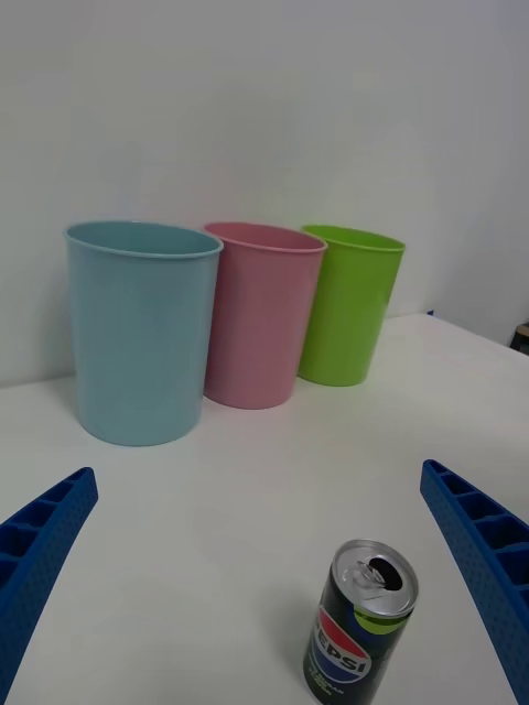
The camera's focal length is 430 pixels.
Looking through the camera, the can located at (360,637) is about 0.25 m away.
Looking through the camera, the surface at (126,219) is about 0.56 m away.
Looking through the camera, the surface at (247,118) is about 0.59 m away.
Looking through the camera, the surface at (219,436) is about 0.53 m away.
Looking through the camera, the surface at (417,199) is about 0.88 m away.
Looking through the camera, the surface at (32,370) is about 0.58 m away.
